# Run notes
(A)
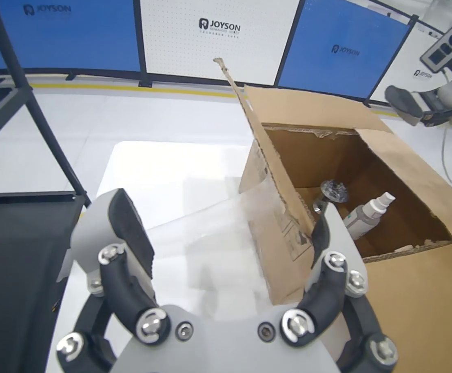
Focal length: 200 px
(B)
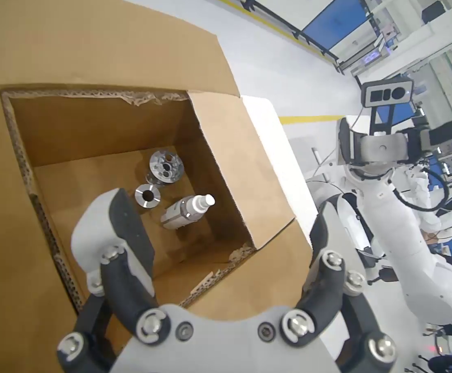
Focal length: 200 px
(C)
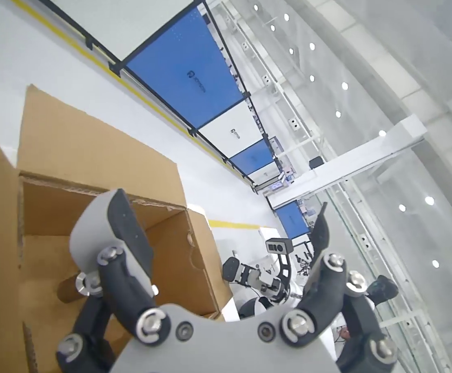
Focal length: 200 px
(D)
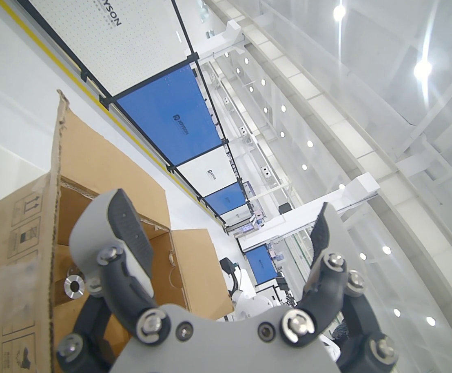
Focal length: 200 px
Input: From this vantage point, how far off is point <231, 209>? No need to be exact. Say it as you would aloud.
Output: five thousand five hundred seventy-nine millimetres
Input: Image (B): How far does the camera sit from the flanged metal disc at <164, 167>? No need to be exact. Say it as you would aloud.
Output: three hundred twenty-six millimetres
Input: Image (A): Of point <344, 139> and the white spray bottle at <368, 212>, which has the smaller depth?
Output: the white spray bottle at <368, 212>
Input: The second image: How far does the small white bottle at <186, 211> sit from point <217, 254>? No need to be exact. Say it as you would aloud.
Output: eighty-one millimetres
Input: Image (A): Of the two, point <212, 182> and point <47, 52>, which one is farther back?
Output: point <47, 52>
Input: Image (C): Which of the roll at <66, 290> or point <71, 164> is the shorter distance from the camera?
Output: point <71, 164>
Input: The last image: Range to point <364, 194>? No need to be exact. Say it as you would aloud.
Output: four thousand four hundred sixteen millimetres
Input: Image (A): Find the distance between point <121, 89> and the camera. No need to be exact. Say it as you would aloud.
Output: one thousand nine hundred ninety-seven millimetres
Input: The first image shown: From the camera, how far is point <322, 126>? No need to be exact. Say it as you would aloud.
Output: three hundred forty-three millimetres
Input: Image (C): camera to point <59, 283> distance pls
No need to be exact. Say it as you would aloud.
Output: two hundred eighty-seven millimetres
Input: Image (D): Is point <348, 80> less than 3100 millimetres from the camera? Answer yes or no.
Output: no
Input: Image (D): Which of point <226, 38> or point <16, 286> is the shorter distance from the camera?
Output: point <16, 286>
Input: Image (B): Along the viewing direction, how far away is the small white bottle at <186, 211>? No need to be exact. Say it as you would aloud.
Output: two hundred seventy-three millimetres
